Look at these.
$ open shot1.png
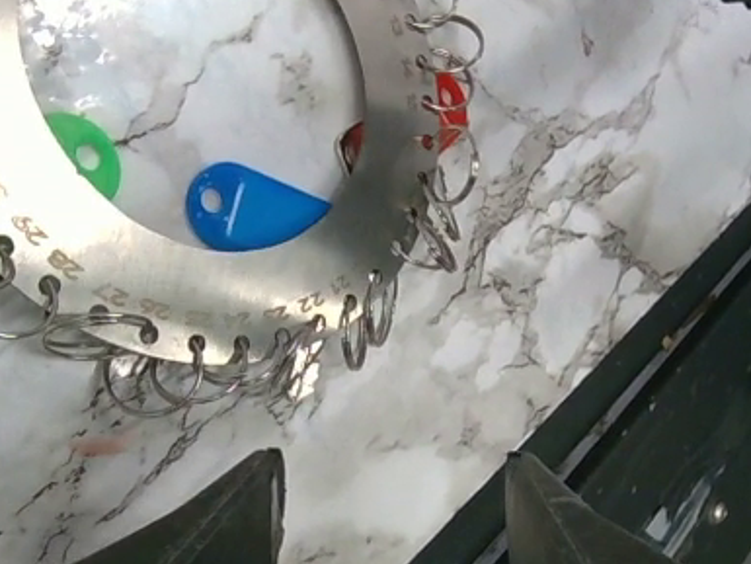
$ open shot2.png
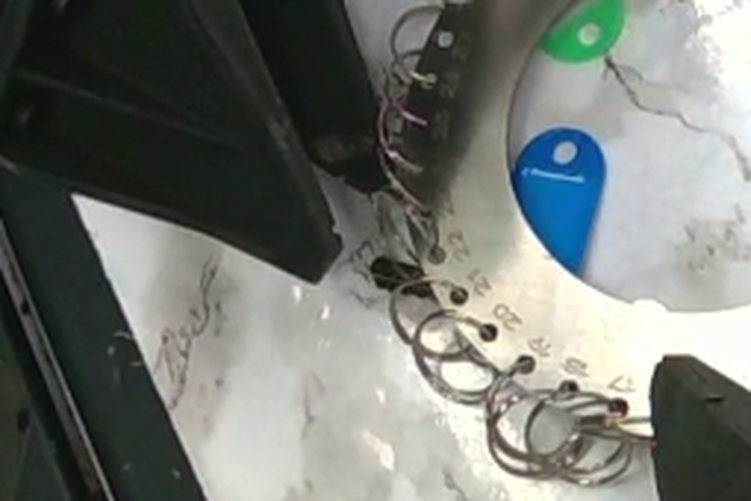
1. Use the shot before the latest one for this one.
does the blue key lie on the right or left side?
Left
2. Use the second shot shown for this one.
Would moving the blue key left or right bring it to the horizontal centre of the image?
Left
